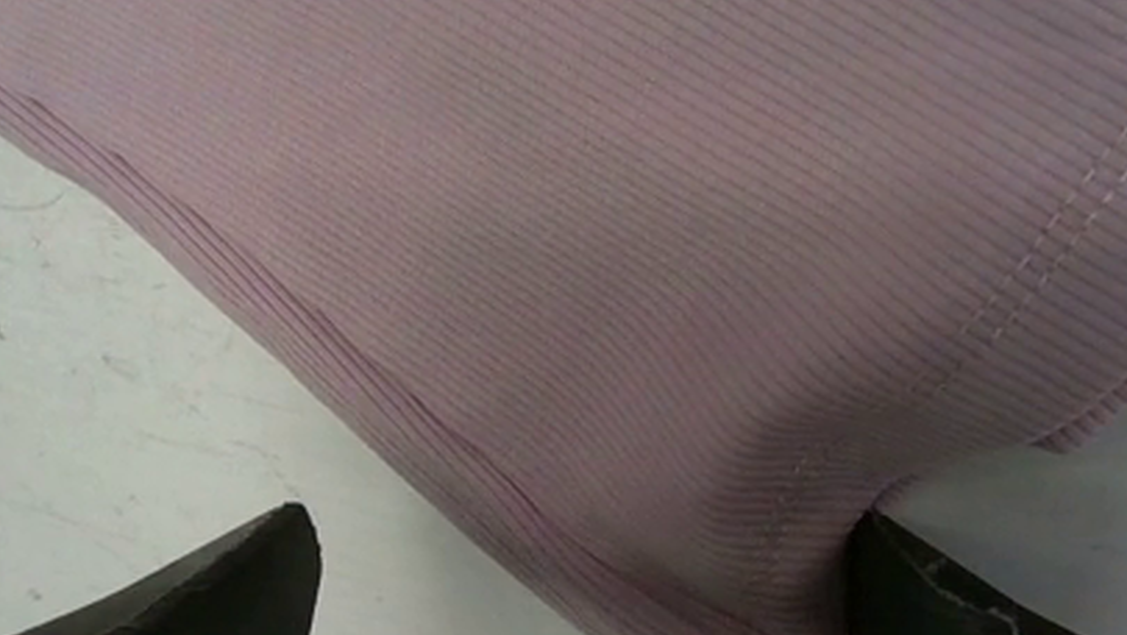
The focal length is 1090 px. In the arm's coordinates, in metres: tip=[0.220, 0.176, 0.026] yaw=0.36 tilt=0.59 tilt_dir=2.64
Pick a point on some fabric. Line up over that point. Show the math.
Fabric: pixel (713, 137)
Spot straight below the gripper: (601, 515)
Offset right in the picture ≈ 0.014 m
Offset up in the picture ≈ 0.055 m
Picture right, in the arm's axes = (cos(yaw), sin(yaw)) = (cos(0.36), sin(0.36)) = (0.936, 0.352)
Picture up, in the arm's axes = (-sin(yaw), cos(yaw)) = (-0.352, 0.936)
Move = offset right × picture right + offset up × picture up = 0.014 × (0.936, 0.352) + 0.055 × (-0.352, 0.936) = (-0.006, 0.056) m
Goal = tip + move = (0.220, 0.176) + (-0.006, 0.056) = (0.214, 0.232) m
Distance to move = √((-0.006)² + 0.056²) = 0.056 m
Lined up already (within 0.02 m)? 0.056 ≥ 0.02, so no
